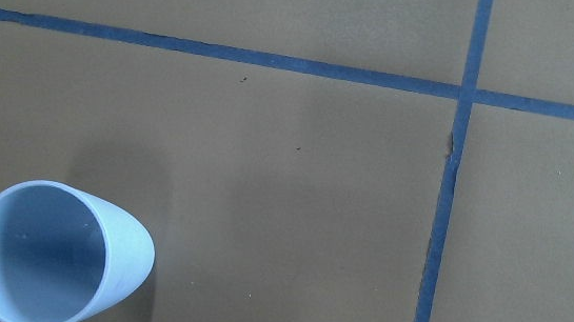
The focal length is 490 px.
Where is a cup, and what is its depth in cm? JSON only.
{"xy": [57, 253], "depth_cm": 32.9}
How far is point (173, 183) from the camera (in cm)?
35.3
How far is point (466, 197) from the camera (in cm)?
33.9
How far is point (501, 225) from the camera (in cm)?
33.7
